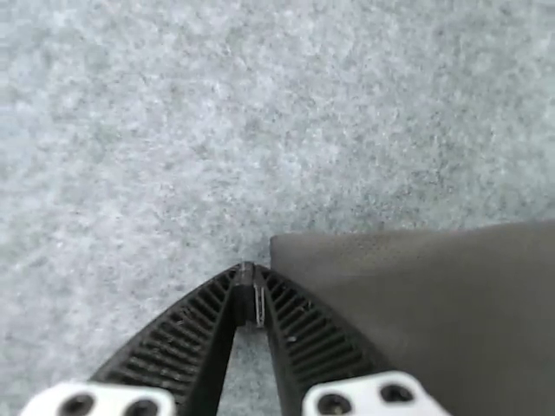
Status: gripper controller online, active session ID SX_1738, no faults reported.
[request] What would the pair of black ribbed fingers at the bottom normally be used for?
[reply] Gripping and picking things up
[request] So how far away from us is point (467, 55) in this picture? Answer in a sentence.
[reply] The picture puts point (467, 55) at a depth of 123 mm.
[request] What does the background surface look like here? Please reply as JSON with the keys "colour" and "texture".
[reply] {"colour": "light grey", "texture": "mottled, felt-like"}
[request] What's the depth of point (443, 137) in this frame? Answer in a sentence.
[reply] From the lens, point (443, 137) is about 123 mm away.
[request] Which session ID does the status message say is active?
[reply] SX_1738
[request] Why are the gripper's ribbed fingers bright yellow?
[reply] They aren't yellow; they're black.
